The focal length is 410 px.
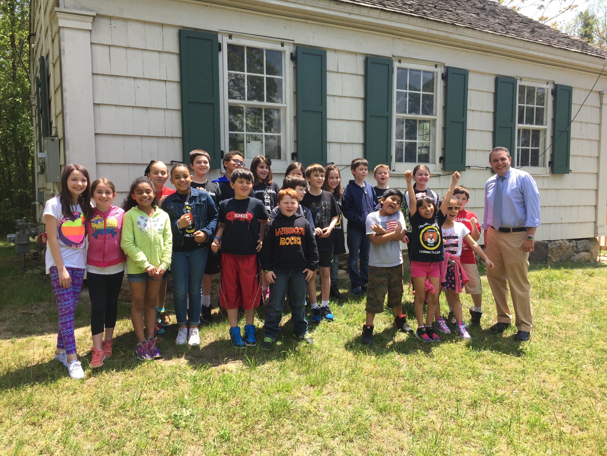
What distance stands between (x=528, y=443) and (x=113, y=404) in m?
2.69

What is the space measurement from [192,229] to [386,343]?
212 cm

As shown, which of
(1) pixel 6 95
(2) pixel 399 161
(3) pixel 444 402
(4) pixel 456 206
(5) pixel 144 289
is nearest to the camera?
(3) pixel 444 402

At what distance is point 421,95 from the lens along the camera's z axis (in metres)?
6.96

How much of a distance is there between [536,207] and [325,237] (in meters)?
2.12

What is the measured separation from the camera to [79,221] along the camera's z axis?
10.7 ft

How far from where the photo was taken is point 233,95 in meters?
5.65

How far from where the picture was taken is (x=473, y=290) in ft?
14.5

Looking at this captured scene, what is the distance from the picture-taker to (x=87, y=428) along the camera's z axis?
256 centimetres

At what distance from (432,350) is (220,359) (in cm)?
192

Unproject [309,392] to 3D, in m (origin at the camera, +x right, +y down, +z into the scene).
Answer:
(0.04, 1.22, 3.06)

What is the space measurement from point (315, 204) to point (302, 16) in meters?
3.01

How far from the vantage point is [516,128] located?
765cm

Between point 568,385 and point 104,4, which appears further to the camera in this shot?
point 104,4

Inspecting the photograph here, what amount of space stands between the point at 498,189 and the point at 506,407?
7.34ft

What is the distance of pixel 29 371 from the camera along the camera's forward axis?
3.28 m

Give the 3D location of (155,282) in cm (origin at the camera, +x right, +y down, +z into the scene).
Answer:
(-127, 47, 355)

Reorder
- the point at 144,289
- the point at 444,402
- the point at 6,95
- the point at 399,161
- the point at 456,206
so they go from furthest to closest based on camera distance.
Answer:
the point at 6,95, the point at 399,161, the point at 456,206, the point at 144,289, the point at 444,402

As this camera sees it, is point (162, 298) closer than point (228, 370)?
No

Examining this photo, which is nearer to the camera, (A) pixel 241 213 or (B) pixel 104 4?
(A) pixel 241 213

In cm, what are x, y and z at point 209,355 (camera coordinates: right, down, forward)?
(-82, 112, 362)

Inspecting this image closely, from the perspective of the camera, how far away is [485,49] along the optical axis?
722cm

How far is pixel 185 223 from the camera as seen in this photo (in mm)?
3705
